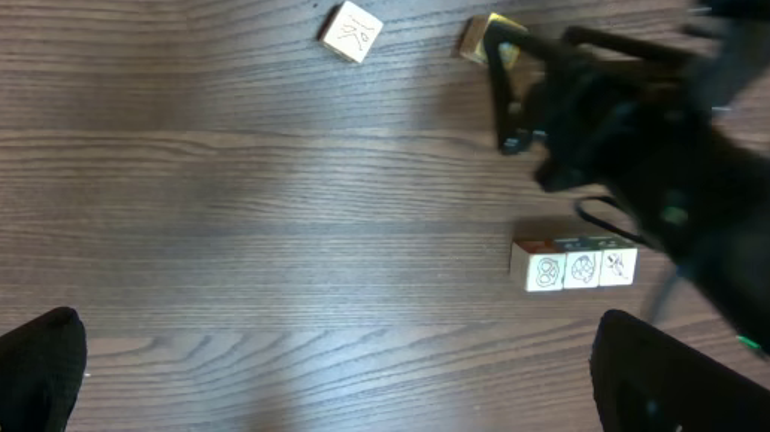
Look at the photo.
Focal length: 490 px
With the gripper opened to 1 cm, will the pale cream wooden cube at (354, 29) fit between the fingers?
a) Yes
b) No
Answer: b
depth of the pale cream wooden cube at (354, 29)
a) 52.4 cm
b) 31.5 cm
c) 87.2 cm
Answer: b
